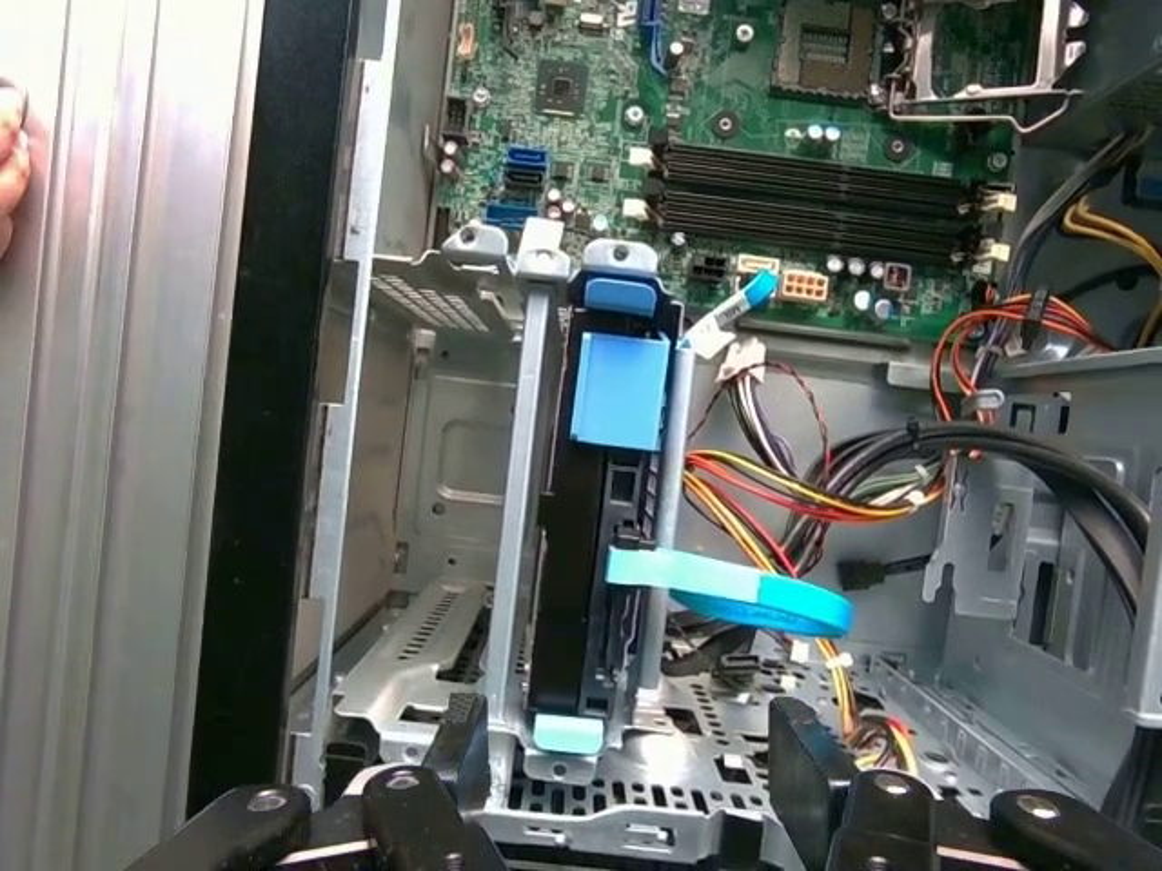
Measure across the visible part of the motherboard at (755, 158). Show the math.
Physical span ≈ 23.7 cm
Edge pixels: (443, 127), (1006, 184)
Apparent span = √((1006 - 443)² + (184 - 127)²) = 566 px
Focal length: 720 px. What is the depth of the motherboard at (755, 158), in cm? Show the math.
Distance from the camera = focal length × physical span / apparent span = 720 × 23.7 / 566 = 30.1 cm
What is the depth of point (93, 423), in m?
0.328
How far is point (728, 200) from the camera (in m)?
0.301
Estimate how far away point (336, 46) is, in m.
0.150
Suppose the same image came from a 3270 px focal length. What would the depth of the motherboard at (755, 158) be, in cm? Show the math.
Distance from the camera = focal length × physical span / apparent span = 3270 × 23.7 / 566 = 136.9 cm
